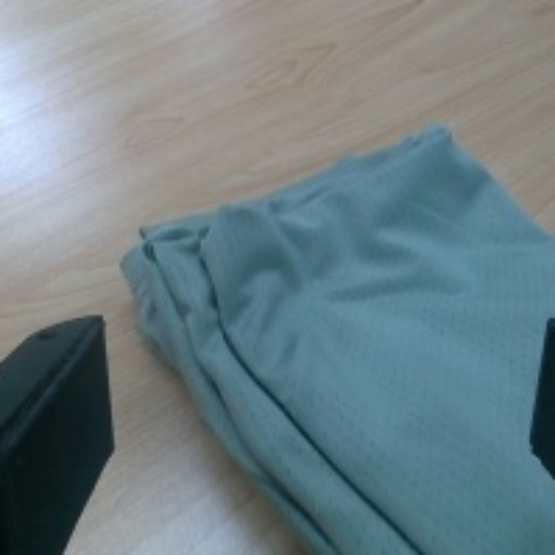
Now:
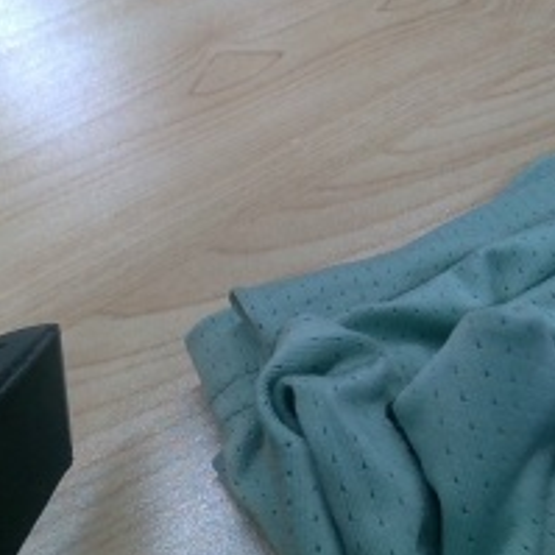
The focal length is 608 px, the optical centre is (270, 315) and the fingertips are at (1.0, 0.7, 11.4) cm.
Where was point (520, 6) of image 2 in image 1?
[332, 83]
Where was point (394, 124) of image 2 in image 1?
[248, 157]
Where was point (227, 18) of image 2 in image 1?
[148, 99]
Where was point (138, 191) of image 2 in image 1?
[94, 202]
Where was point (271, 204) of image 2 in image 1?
[173, 206]
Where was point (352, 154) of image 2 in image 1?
[222, 175]
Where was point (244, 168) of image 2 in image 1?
[158, 187]
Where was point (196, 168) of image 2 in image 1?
[129, 188]
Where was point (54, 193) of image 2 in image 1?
[43, 207]
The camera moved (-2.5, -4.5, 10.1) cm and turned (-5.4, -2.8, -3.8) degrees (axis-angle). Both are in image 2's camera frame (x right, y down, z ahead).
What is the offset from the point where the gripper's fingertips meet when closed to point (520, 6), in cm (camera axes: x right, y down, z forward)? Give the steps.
Same point in image 1: (332, 83)
Lens distortion: small
With the camera's turn undone = (332, 83) rotated by (5.4, 2.8, 3.8) degrees = (383, 19)
Shift in x = 383 − 520 = -137 px
Pixels from centre = 383 − 270 = 113 px
Depth = (focal length × move right − pixels from centre × move ahead) ÷ shift = (608 × (-2.5) − 113 × 10.1) ÷ (-137) = (-1520 − 1141.3) ÷ (-137) = -2661.3 ÷ (-137) = 19.4 cm
Right of the camera = (x − centre x) × depth ÷ focal length = (520 − 270) × 19.4 ÷ 608 = 8.0 cm
Down from the camera = (y − centre y) × depth ÷ focal length = (6 − 315) × 19.4 ÷ 608 = -9.9 cm
From the fingertips = (right, down, depth) − fingertips = (8.0, -9.9, 19.4) − (1.0, 0.7, 11.4) = (7.0, -10.6, 8.0) cm
If I closed now, would that point be between the fingertips? no
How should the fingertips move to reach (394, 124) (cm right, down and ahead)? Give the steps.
Same point in image 1: (248, 157)
Lens distortion: small
With the camera's turn undone = (248, 157) rotated by (5.4, 2.8, 3.8) degrees = (290, 94)
Shift in x = 290 − 394 = -104 px
Pixels from centre = 290 − 270 = 20 px
Depth = (focal length × move right − pixels from centre × move ahead) ÷ shift = (608 × (-2.5) − 20 × 10.1) ÷ (-104) = (-1520 − 202) ÷ (-104) = -1722 ÷ (-104) = 16.6 cm
Right of the camera = (x − centre x) × depth ÷ focal length = (394 − 270) × 16.6 ÷ 608 = 3.4 cm
Down from the camera = (y − centre y) × depth ÷ focal length = (124 − 315) × 16.6 ÷ 608 = -5.2 cm
From the fingertips = (right, down, depth) − fingertips = (3.4, -5.2, 16.6) − (1.0, 0.7, 11.4) = (2.4, -5.9, 5.2) cm
If I closed now, would that point be between the fingertips? no
